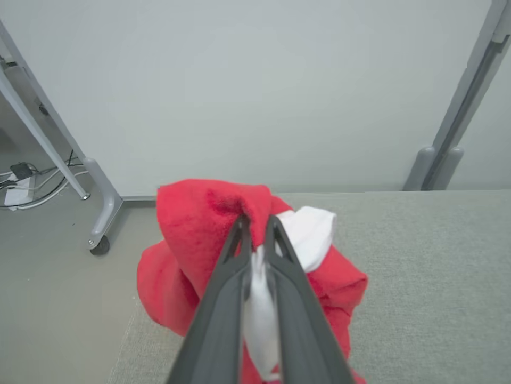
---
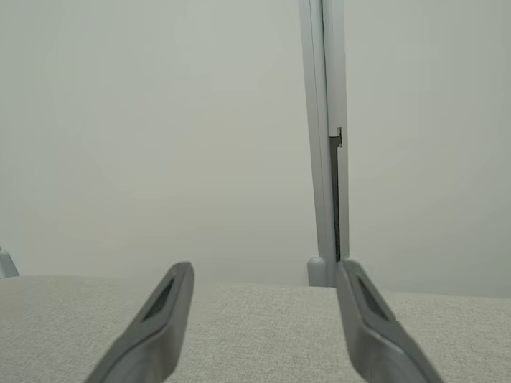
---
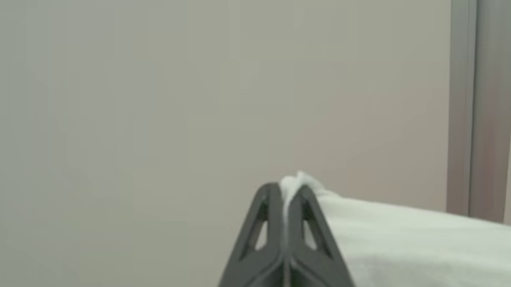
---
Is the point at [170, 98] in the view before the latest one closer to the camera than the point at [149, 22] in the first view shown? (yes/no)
No
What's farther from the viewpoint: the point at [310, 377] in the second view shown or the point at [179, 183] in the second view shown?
The point at [179, 183] in the second view shown
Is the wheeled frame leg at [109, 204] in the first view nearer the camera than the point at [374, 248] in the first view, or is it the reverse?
The point at [374, 248] in the first view
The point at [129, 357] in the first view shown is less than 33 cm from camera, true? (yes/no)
Yes
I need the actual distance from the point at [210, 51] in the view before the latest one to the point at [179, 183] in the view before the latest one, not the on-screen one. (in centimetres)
26.8 cm
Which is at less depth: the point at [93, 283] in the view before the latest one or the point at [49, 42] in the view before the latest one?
The point at [93, 283] in the view before the latest one
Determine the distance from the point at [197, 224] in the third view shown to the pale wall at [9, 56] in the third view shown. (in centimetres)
19.2 cm
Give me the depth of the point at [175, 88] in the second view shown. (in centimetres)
71.4 cm
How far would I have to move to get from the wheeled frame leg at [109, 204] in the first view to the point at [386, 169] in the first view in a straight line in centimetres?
87.9 cm
